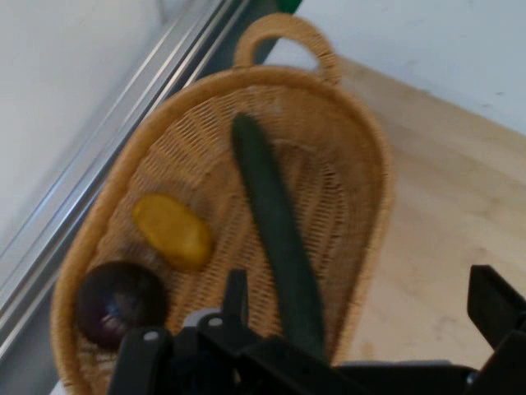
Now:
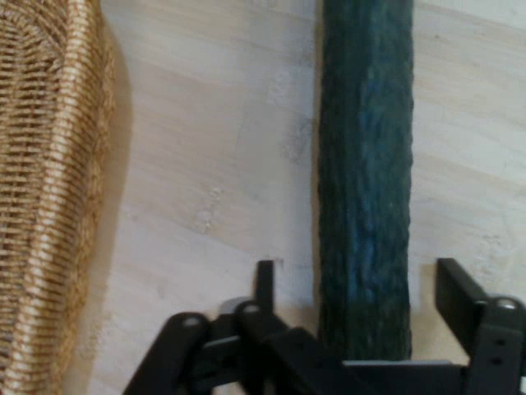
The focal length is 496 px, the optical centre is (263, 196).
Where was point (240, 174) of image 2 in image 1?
[437, 268]
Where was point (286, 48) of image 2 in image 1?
[474, 205]
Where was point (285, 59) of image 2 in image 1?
[472, 211]
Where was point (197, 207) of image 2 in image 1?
[410, 281]
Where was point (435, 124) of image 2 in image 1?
out of view
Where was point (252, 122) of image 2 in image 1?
[448, 241]
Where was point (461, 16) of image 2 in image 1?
out of view
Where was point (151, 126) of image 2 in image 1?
[388, 231]
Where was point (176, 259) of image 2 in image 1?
[394, 305]
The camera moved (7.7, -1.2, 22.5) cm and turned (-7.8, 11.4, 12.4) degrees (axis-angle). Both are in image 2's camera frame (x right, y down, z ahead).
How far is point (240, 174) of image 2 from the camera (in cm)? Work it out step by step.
In image 1: (437, 268)
Lens distortion: small
Corrected for the turn = (437, 268) rotated by (7.8, -11.4, -12.4) degrees = (336, 172)
Shift in x = 336 - 240 = 96 px
Pixels from centre = 336 - 263 = 73 px
Depth = (focal length · move right - pixels from centre · move ahead) / shift = (496 · 7.7 - 73 · 22.5) / 96 = (3819.2 - 1642.5) / 96 = 2176.7 / 96 = 22.7 cm
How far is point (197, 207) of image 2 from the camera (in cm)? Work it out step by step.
In image 1: (410, 281)
Lens distortion: small
Corrected for the turn = (410, 281) rotated by (7.8, -11.4, -12.4) degrees = (314, 190)
Shift in x = 314 - 197 = 117 px
Pixels from centre = 314 - 263 = 51 px
Depth = (focal length · move right - pixels from centre · move ahead) / shift = (496 · 7.7 - 51 · 22.5) / 117 = (3819.2 - 1147.5) / 117 = 2671.7 / 117 = 22.8 cm
